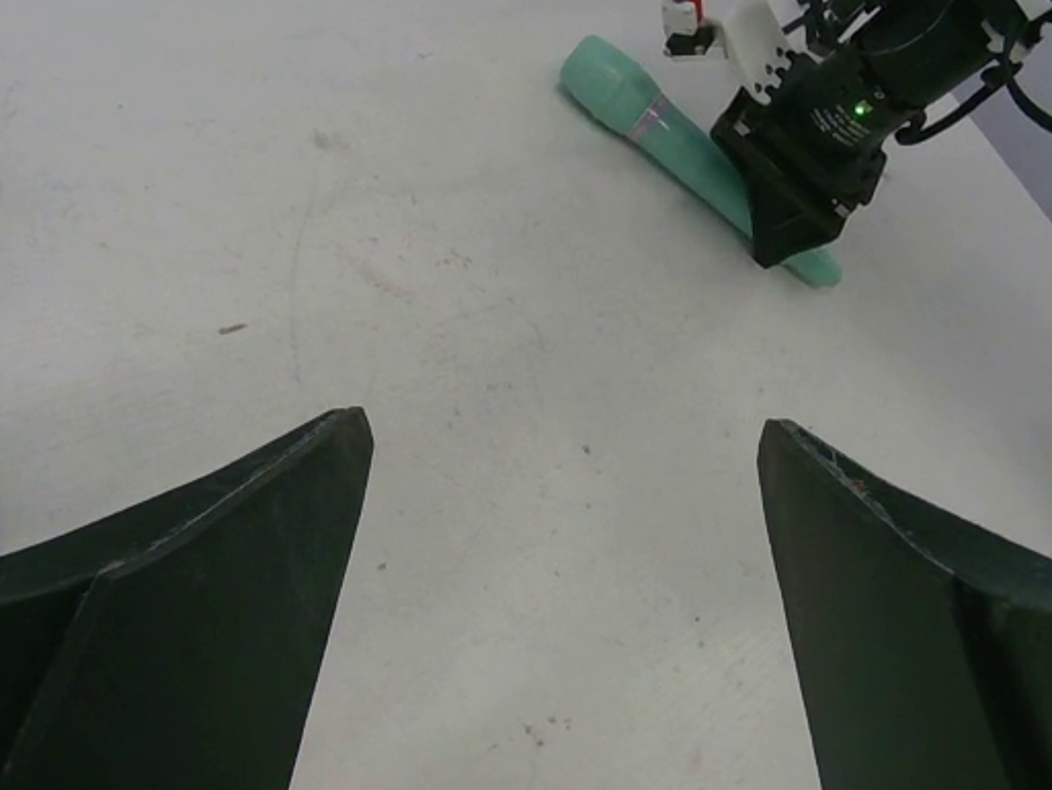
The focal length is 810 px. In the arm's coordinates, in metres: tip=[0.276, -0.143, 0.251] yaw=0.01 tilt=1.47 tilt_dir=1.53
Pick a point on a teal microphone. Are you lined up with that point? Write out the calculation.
Teal microphone: pixel (642, 93)
Where the gripper would land if it went straight down: (340, 660)
Error right in the picture: about 0.123 m
Error up in the picture: about 0.350 m
Picture right, in the arm's axes = (cos(yaw), sin(yaw)) = (cos(0.01), sin(0.01)) = (1.000, 0.010)
Picture up, in the arm's axes = (-sin(yaw), cos(yaw)) = (-0.010, 1.000)
Move = error right * picture right + error up * picture up = 0.123 * (1.000, 0.010) + 0.350 * (-0.010, 1.000) = (0.119, 0.351) m
Goal = tip + move = (0.276, -0.143) + (0.119, 0.351) = (0.395, 0.208) m
Distance to move = sqrt(0.119^2 + 0.351^2) = 0.371 m
Lined up (within 0.02 m)? 0.371 >= 0.02, so no
